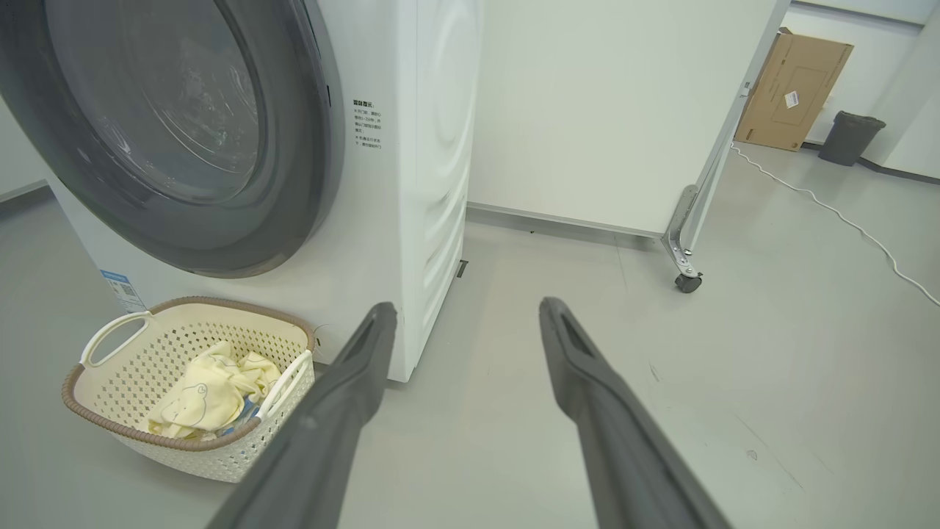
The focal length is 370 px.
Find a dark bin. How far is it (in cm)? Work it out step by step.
Location: (848, 136)
Opposite edges: (830, 130), (866, 146)
Size in the image = √((866 - 830)² + (146 - 130)²) = 39 px
Actual size ≈ 24.8 cm
Distance from the camera = focal length · actual size / size in the image = 370 · 24.8 / 39 = 235.3 cm
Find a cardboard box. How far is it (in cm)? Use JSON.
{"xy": [793, 88], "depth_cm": 230.0}
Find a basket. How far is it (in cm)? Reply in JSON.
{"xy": [184, 456], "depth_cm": 41.3}
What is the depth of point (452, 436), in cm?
58.1
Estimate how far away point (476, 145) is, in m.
1.006
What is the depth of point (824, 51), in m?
2.173
